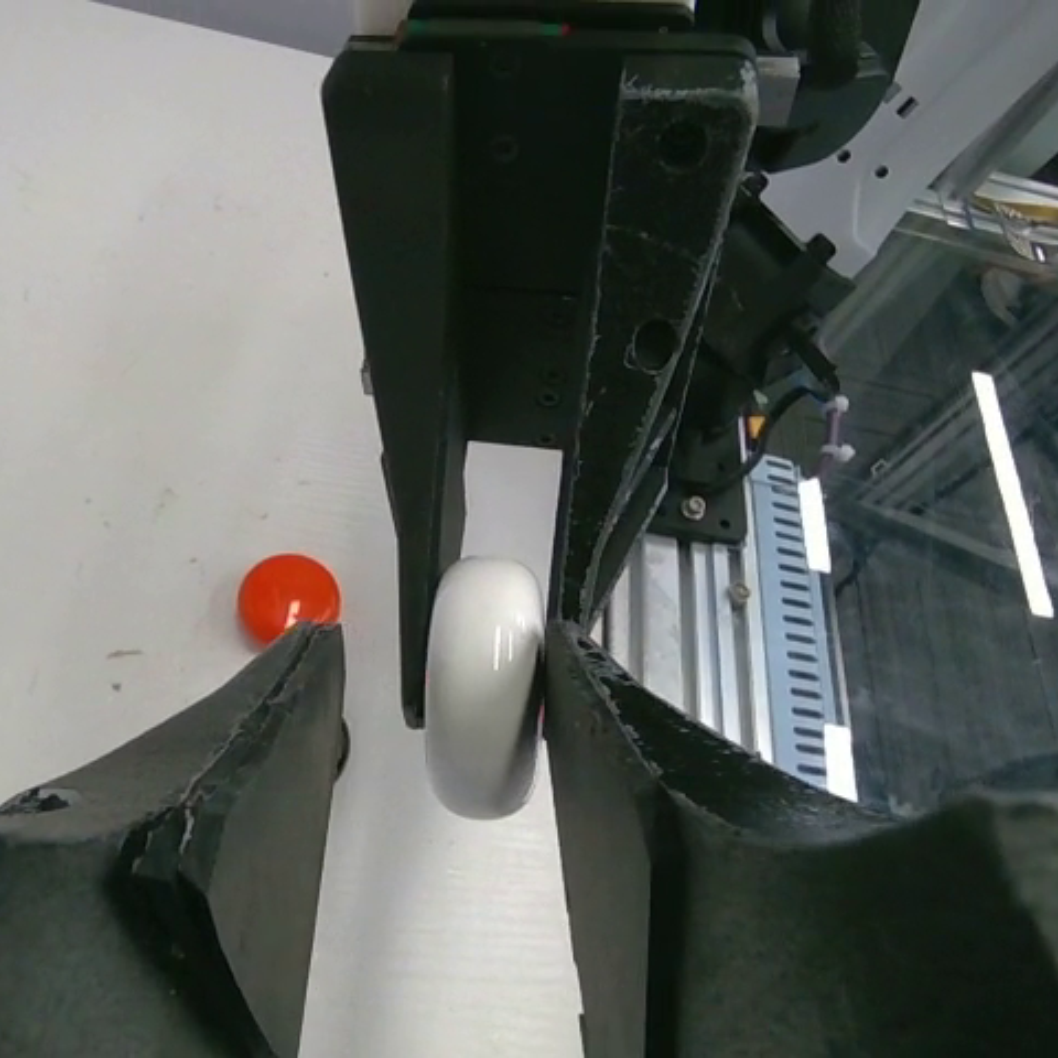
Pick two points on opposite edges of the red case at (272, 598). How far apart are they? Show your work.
Real size ≈ 4.9 cm
Edges: (237, 611), (335, 578)
Size in pixels = √((335 - 237)² + (611 - 578)²) = 103 px
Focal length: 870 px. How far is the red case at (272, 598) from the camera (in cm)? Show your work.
Distance from the camera = focal length · real size / size in pixels = 870 · 4.9 / 103 = 41.4 cm
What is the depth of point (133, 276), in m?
0.511
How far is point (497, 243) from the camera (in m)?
0.171
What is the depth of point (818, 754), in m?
0.450
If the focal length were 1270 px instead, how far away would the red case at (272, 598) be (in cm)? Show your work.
Distance from the camera = focal length · real size / size in pixels = 1270 · 4.9 / 103 = 60.4 cm
